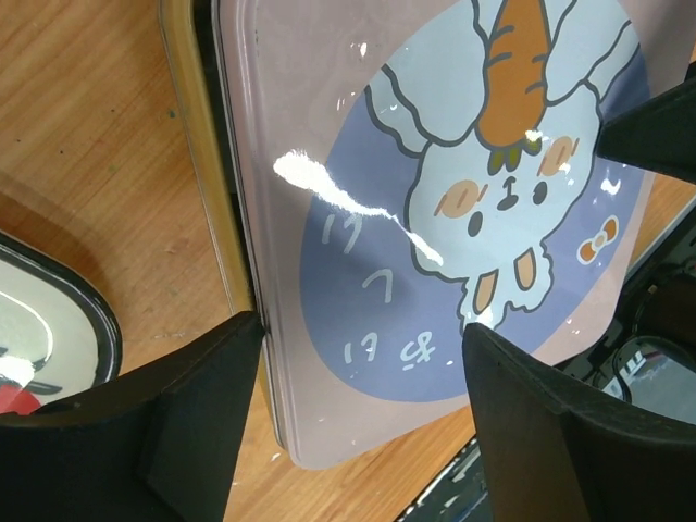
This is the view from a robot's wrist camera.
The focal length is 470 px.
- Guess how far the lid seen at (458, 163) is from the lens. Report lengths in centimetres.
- 14.8 cm
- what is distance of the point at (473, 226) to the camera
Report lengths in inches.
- 6.5 in
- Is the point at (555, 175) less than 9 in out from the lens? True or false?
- True
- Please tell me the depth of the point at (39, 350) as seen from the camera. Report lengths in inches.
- 7.2 in
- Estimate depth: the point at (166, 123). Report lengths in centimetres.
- 17.3 cm
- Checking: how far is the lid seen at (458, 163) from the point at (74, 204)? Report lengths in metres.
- 0.136 m
